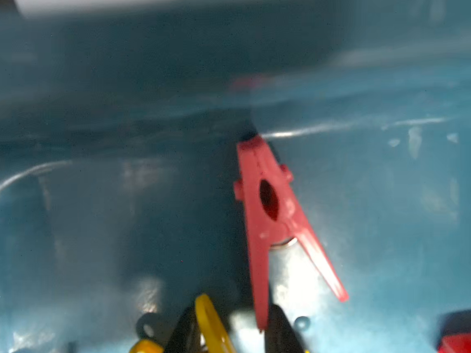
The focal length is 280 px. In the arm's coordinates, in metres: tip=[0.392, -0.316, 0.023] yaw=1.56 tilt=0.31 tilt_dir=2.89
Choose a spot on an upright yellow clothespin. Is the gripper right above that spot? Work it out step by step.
Upright yellow clothespin: at (216, 340)
Spot straight below the gripper: (229, 317)
Offset right in the picture ≈ -0.004 m
Offset up in the picture ≈ 0.000 m
Picture right, in the arm's axes = (cos(yaw), sin(yaw)) = (cos(1.56), sin(1.56)) = (0.011, 1.000)
Picture up, in the arm's axes = (-sin(yaw), cos(yaw)) = (-1.000, 0.011)
Move = offset right × picture right + offset up × picture up = -0.004 × (0.011, 1.000) + 0.000 × (-1.000, 0.011) = (0.000, -0.004) m
Goal = tip + move = (0.392, -0.316) + (0.000, -0.004) = (0.392, -0.320) m
Length of the move = √(0.000² + (-0.004)²) = 0.004 m
Lined up (within 0.02 m)? 0.004 < 0.02, so yes
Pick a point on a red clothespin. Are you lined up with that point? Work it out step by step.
Red clothespin: at (268, 212)
Spot straight below the gripper: (229, 317)
Offset right in the picture ≈ 0.011 m
Offset up in the picture ≈ 0.039 m
Picture right, in the arm's axes = (cos(yaw), sin(yaw)) = (cos(1.56), sin(1.56)) = (0.011, 1.000)
Picture up, in the arm's axes = (-sin(yaw), cos(yaw)) = (-1.000, 0.011)
Move = offset right × picture right + offset up × picture up = 0.011 × (0.011, 1.000) + 0.039 × (-1.000, 0.011) = (-0.039, 0.011) m
Goal = tip + move = (0.392, -0.316) + (-0.039, 0.011) = (0.353, -0.305) m
Length of the move = √((-0.039)² + 0.011²) = 0.041 m
Lined up (within 0.02 m)? 0.041 ≥ 0.02, so no
